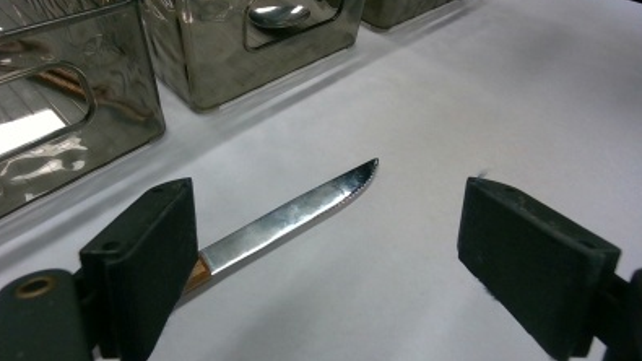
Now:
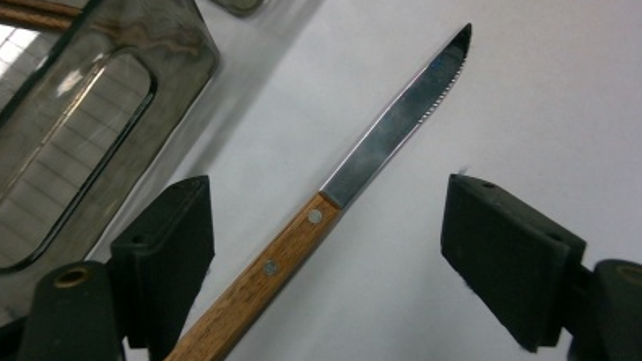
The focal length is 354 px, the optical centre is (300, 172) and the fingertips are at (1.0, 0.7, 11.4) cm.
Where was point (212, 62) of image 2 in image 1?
[155, 133]
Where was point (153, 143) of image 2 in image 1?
[68, 173]
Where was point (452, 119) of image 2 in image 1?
[346, 226]
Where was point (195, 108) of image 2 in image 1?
[124, 162]
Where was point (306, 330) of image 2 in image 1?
out of view
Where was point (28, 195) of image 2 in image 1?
out of view
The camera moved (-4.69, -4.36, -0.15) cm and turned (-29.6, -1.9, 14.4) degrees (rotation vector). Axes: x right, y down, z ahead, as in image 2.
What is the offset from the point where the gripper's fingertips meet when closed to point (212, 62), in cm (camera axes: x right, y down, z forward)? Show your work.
Match in image 1: (155, 133)
Lens distortion: small
Corrected for the turn = (155, 133) rotated by (29.6, 1.9, -14.4) degrees = (111, -31)
Parallax in x = 111 - 212 = -101 px
Pixels from centre = 111 - 300 = -189 px
Depth = (focal length * move right - pixels from centre * move ahead) / parallax = (354 * (-4.69) - (-189) * (-0.15)) / (-101) = (-1660.26 - 28.35) / (-101) = -1688.61 / (-101) = 16.7 cm
Right of the camera = (x - centre x) * depth / focal length = (212 - 300) * 16.7 / 354 = -4.2 cm
Down from the camera = (y - centre y) * depth / focal length = (62 - 172) * 16.7 / 354 = -5.2 cm
From the fingertips = (right, down, depth) - fingertips = (-4.2, -5.2, 16.7) - (1.0, 0.7, 11.4) = (-5.2, -5.9, 5.3) cm
Between the fingers? no
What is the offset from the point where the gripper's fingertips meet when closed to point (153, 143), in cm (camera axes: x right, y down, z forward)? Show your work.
Match in image 1: (68, 173)
Lens distortion: small
Corrected for the turn = (68, 173) rotated by (29.6, 1.9, -14.4) degrees = (47, 43)
Parallax in x = 47 - 153 = -106 px
Pixels from centre = 47 - 300 = -253 px
Depth = (focal length * move right - pixels from centre * move ahead) / parallax = (354 * (-4.69) - (-253) * (-0.15)) / (-106) = (-1660.26 - 37.95) / (-106) = -1698.21 / (-106) = 16.0 cm
Right of the camera = (x - centre x) * depth / focal length = (153 - 300) * 16.0 / 354 = -6.6 cm
Down from the camera = (y - centre y) * depth / focal length = (143 - 172) * 16.0 / 354 = -1.3 cm
From the fingertips = (right, down, depth) - fingertips = (-6.6, -1.3, 16.0) - (1.0, 0.7, 11.4) = (-7.6, -2.0, 4.6) cm
Between the fingers? no
